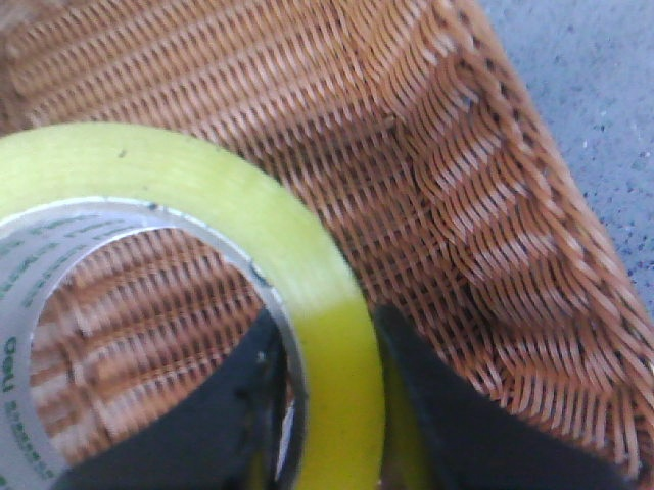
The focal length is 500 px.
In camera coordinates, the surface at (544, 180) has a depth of 18 centimetres.
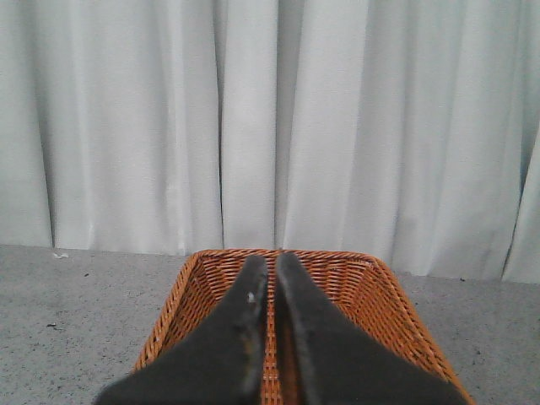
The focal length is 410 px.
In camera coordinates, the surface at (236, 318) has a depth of 8 centimetres.
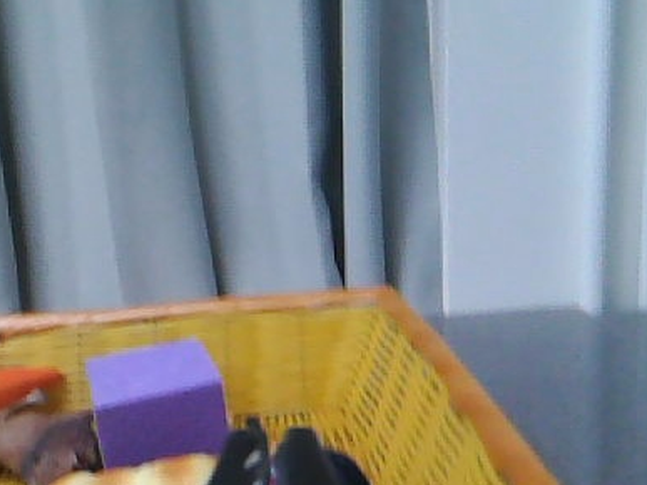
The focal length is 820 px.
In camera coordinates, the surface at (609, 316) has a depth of 65 centimetres.
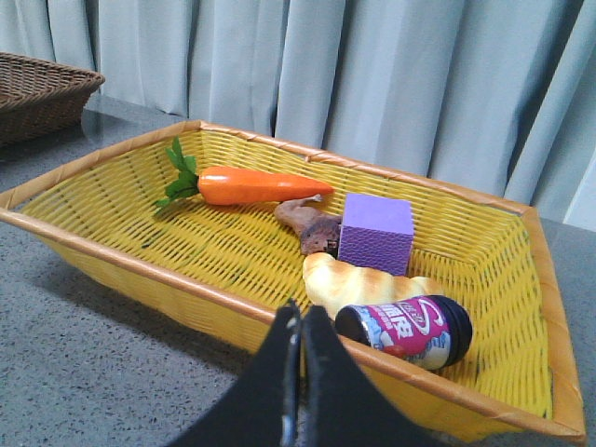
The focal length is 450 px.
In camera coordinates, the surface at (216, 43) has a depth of 66 centimetres.
